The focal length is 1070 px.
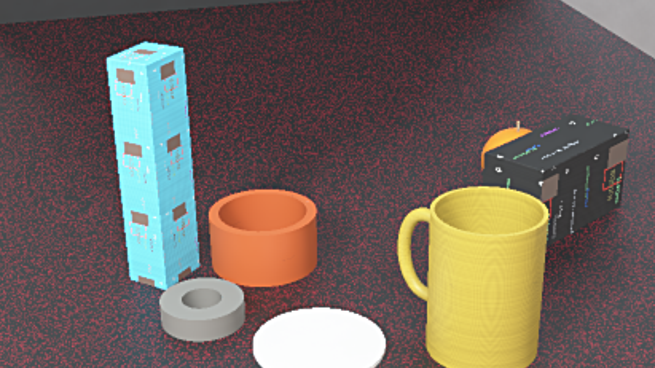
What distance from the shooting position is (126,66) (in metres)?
0.819

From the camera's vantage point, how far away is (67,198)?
1.063 meters

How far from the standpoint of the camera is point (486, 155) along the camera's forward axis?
950 millimetres

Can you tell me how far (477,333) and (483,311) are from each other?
0.062ft

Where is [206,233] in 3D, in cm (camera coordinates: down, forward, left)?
(4.6, 98.7, 11.2)

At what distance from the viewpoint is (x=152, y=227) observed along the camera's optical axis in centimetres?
87.0

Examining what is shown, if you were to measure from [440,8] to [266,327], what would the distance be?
0.965m

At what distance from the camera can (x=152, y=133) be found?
0.831m

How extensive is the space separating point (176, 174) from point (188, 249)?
0.242 ft

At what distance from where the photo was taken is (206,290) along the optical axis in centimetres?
85.5

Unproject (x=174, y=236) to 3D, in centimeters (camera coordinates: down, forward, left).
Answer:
(4.4, 88.5, 12.7)

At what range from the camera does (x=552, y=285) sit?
0.890 meters

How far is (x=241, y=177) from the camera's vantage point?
3.619ft

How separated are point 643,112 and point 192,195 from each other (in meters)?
0.600

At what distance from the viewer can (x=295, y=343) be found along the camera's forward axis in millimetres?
806

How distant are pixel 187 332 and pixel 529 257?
26.4cm

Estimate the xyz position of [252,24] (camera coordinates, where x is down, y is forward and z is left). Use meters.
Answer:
(-0.242, 1.630, 0.114)
